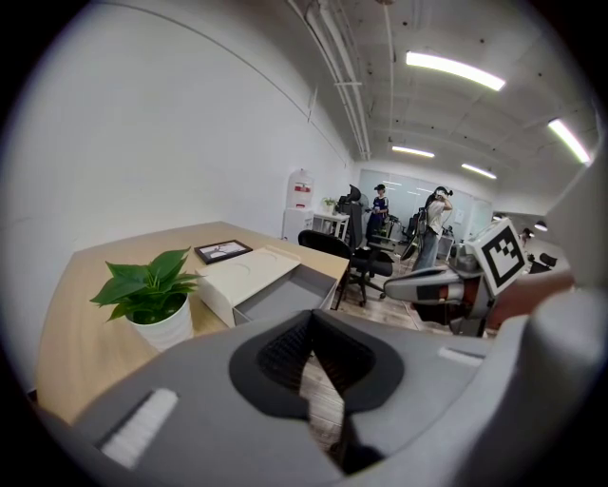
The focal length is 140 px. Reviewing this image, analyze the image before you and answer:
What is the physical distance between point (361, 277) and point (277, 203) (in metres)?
1.326

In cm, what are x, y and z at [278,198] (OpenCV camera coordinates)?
(-30.2, -52.4, 161.5)

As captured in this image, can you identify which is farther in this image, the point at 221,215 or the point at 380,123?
the point at 380,123

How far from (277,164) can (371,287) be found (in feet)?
5.947

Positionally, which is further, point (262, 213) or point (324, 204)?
point (324, 204)

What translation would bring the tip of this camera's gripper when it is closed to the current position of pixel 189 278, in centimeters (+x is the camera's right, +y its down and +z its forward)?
(-18.5, 0.1, 7.2)

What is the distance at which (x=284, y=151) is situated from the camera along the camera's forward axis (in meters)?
1.455

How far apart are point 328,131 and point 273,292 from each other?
2926 mm

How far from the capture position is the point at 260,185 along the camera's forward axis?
1.312 metres

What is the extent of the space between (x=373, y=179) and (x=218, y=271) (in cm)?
526.5

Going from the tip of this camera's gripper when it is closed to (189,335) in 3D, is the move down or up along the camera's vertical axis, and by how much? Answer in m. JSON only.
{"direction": "down", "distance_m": 0.102}

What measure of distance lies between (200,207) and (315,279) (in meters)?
0.945

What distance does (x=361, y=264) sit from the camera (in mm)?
1378

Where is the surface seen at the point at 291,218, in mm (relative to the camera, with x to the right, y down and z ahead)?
(-167, -308, 1746)

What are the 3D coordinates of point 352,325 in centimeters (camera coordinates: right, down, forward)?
(2.9, 5.0, 7.7)

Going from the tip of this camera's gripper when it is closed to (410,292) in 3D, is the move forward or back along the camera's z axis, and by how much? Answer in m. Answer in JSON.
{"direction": "forward", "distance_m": 0.042}

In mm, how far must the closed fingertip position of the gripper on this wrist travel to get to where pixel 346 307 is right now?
1446

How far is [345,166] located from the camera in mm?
3663

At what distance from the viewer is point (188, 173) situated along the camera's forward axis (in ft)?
2.308

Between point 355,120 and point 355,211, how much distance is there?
2209 mm

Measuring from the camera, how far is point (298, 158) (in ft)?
5.665

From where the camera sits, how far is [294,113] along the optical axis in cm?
136.0

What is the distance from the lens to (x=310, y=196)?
173.9 centimetres

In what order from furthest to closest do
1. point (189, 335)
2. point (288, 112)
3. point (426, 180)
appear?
point (426, 180)
point (288, 112)
point (189, 335)

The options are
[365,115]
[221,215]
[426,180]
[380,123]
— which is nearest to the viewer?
[221,215]

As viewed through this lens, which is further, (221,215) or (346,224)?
(346,224)

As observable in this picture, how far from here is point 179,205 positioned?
0.711 m
